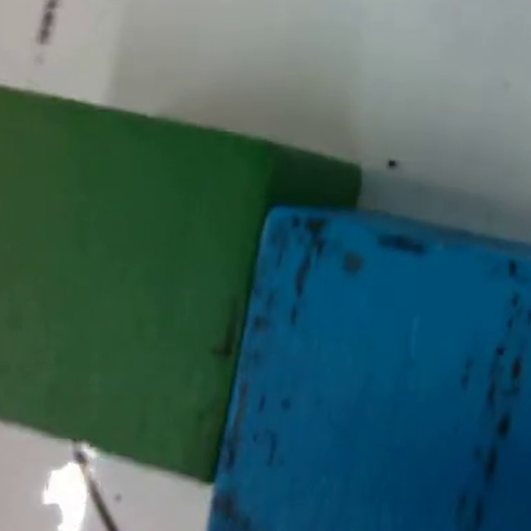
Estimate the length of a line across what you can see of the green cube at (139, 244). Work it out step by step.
True span ~ 4.9 cm
Endpoints: (87, 440), (173, 122)
Apparent span = sqrt((173 - 87)**2 + (440 - 122)**2) = 329 px
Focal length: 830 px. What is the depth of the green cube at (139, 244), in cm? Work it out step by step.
Distance = focal length * true span / apparent span = 830 * 4.9 / 329 = 12.4 cm
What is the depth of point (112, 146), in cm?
12.2
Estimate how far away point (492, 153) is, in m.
0.16
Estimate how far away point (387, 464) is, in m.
0.11
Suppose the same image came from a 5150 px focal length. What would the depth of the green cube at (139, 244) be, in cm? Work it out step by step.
Distance = focal length * true span / apparent span = 5150 * 4.9 / 329 = 76.7 cm
